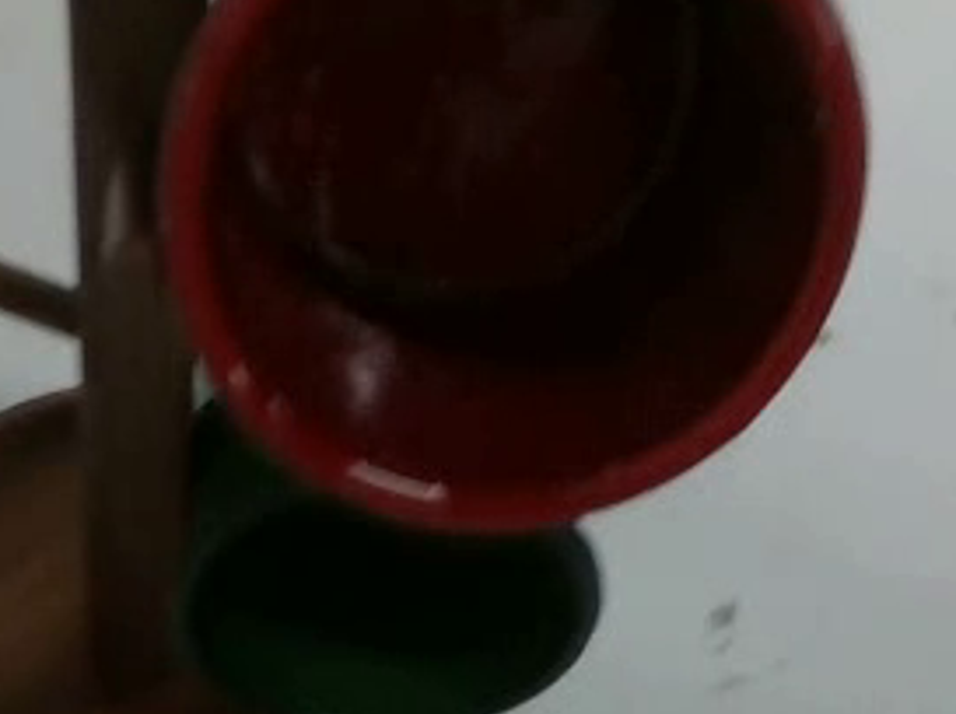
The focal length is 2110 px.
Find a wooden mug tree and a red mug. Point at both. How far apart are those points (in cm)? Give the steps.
Wooden mug tree: at (26, 701), depth ≈ 49.6 cm
Red mug: at (516, 134), depth ≈ 36.9 cm
Difference in the image plane ≈ 14.3 cm
Depth difference = 49.6 - 36.9 = 12.7 cm
Distance = sqrt(difference in the image plane^2 + depth difference^2) = sqrt(14.3^2 + 12.7^2) = 19.1 cm
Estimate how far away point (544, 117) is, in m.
0.37
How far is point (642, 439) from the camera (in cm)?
31.5
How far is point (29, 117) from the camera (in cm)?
60.3
